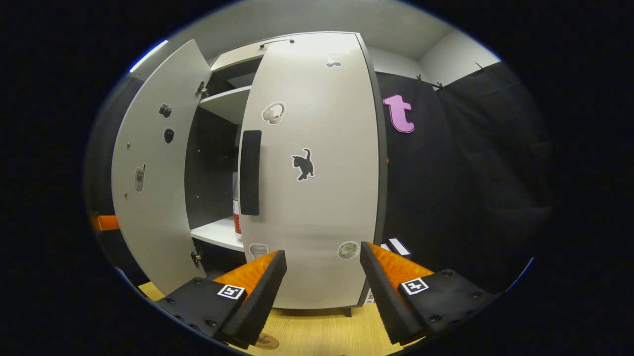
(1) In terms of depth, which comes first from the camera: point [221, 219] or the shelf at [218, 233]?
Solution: the shelf at [218, 233]
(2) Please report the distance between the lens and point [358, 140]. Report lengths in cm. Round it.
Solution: approx. 26 centimetres
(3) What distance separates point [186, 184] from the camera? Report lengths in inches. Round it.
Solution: approx. 14 inches
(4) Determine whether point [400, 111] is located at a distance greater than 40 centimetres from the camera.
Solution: yes
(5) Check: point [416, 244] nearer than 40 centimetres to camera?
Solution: no
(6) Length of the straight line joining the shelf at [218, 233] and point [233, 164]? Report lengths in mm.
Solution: approx. 352 millimetres
